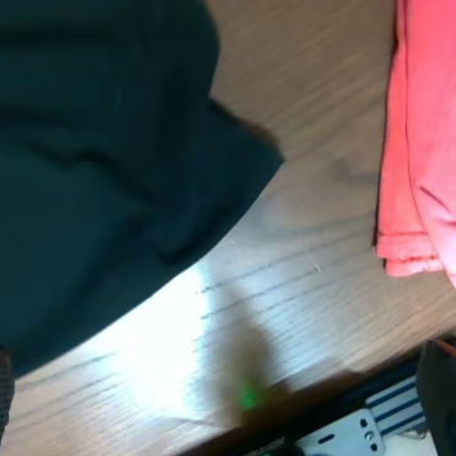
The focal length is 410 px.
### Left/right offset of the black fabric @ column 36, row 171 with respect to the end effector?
11.5 centimetres to the left

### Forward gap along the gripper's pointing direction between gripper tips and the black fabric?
Around 18.3 centimetres

